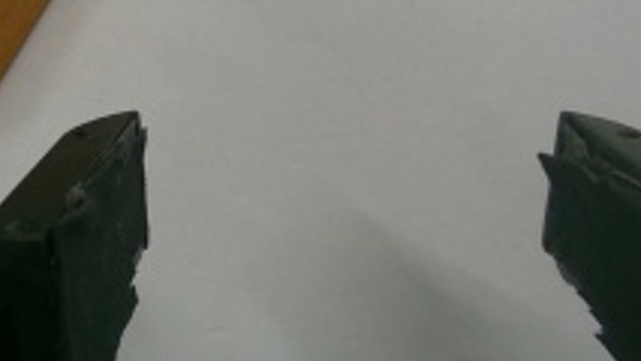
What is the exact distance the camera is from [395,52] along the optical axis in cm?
16.3

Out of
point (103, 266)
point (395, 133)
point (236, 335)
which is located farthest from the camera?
point (395, 133)

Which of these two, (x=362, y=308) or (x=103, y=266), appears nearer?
(x=103, y=266)

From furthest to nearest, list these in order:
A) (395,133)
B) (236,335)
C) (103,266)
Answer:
(395,133)
(236,335)
(103,266)

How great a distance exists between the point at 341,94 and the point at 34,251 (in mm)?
102

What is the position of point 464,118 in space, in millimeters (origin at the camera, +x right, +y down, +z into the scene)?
(34, -15, 155)

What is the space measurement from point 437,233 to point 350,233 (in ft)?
0.061

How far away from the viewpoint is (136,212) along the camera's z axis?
3.57 inches

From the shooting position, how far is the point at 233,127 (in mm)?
152

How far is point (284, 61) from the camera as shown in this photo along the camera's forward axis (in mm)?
161

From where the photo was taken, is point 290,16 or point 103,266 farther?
point 290,16

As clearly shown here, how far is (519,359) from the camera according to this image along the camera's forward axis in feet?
0.431

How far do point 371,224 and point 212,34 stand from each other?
0.064 meters

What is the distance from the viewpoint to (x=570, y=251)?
0.096m

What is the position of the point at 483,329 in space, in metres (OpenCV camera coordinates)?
(0.032, 0.029, 0.134)

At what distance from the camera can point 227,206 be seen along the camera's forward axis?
0.470 ft

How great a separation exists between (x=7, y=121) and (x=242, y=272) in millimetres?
68

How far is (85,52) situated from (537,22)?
116 millimetres

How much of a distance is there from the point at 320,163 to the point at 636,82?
3.20 inches

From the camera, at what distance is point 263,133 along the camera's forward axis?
0.497 feet

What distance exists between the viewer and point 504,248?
0.141m

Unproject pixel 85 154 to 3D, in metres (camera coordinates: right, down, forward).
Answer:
(-0.030, -0.003, 0.081)

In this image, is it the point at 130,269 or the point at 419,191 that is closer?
the point at 130,269
